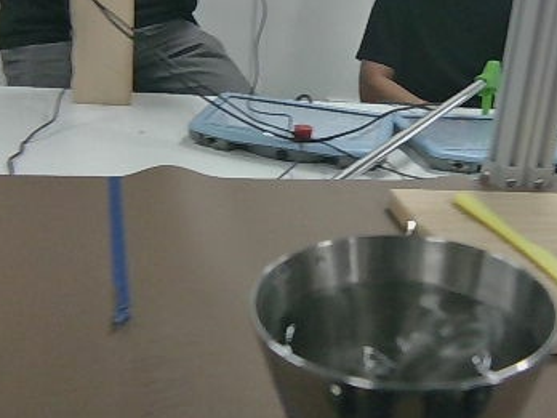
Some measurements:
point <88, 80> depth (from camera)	1231mm
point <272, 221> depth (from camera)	617mm
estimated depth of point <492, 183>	730mm
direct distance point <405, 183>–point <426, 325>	599mm
